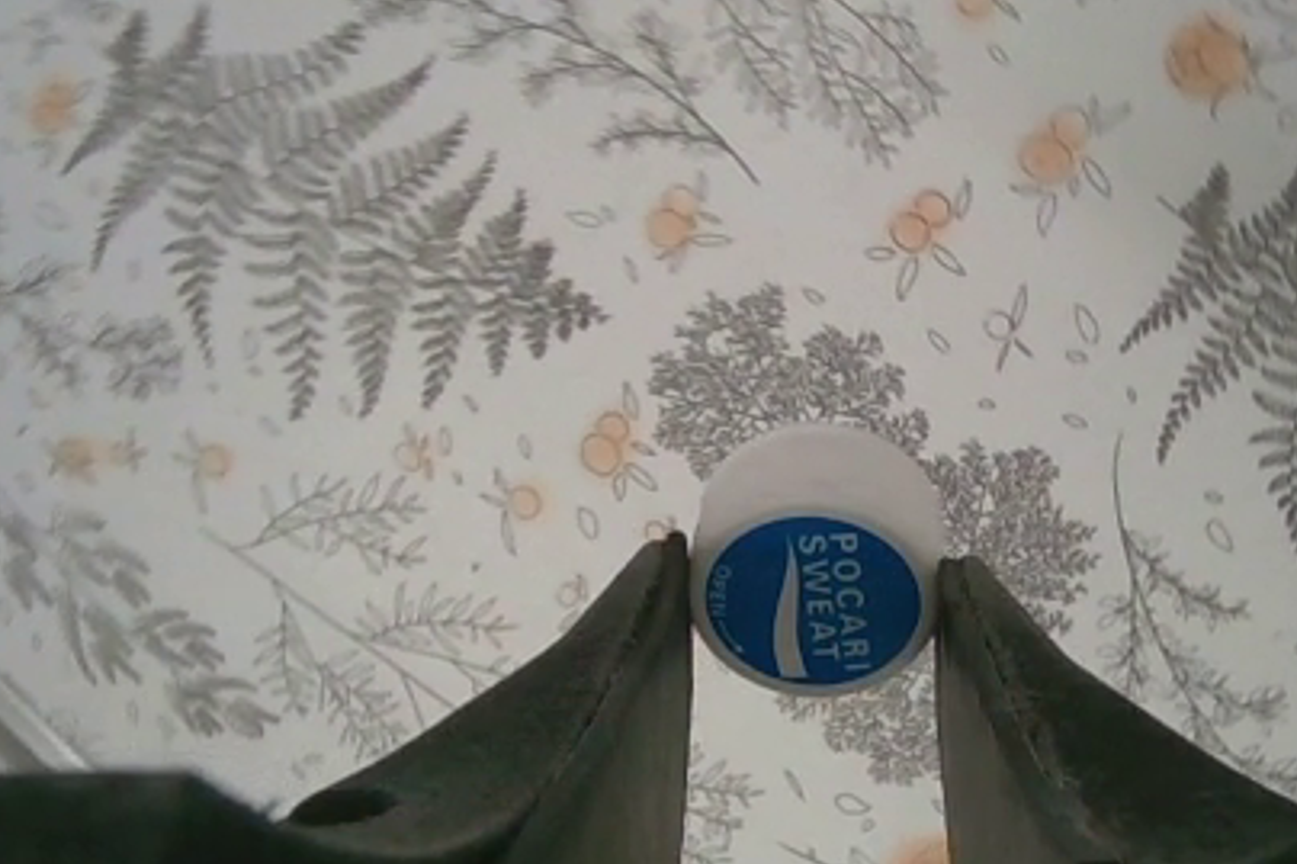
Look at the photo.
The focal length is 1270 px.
Q1. Estimate the camera's range to the white bottle cap. Report lengths in cm.
A1. Roughly 13.7 centimeters

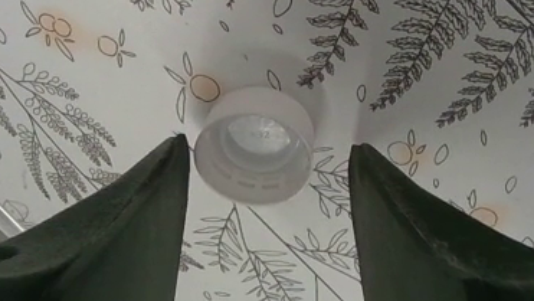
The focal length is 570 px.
Q2. Estimate the camera's range to the white bottle cap. Report lengths in cm.
A2. Roughly 15.6 centimeters

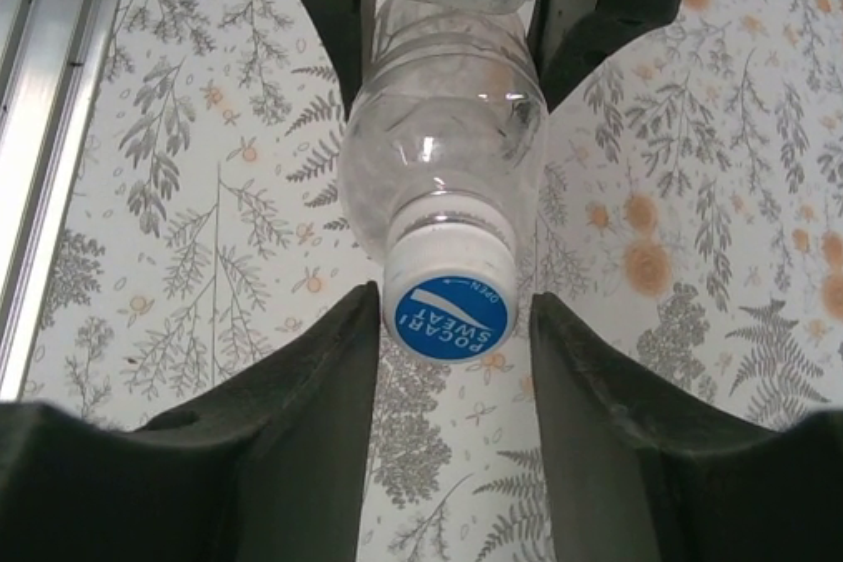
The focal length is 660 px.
Q3. Estimate the camera's range to the white cap. Report lengths in cm.
A3. Roughly 13.7 centimeters

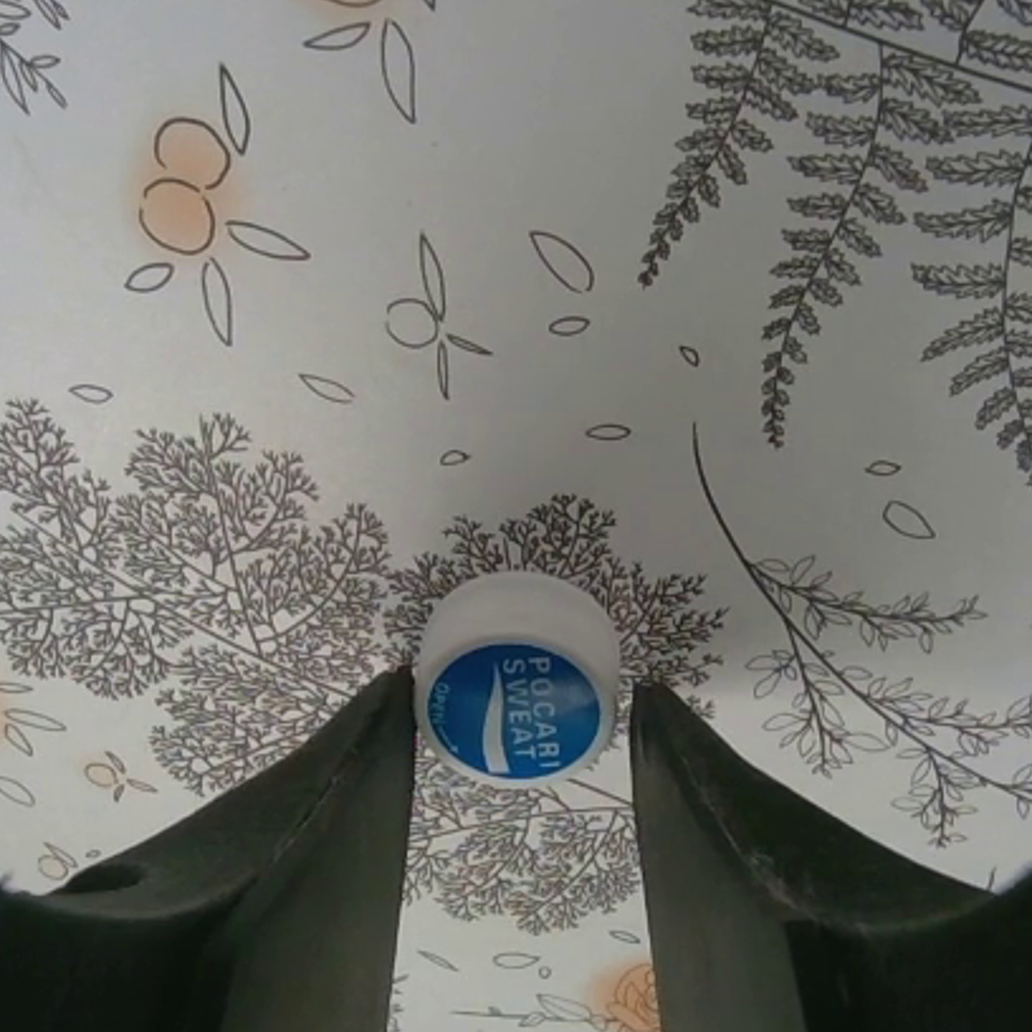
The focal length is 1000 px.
Q4. Estimate the camera's range to the white bottle cap. Report lengths in cm.
A4. Roughly 13.7 centimeters

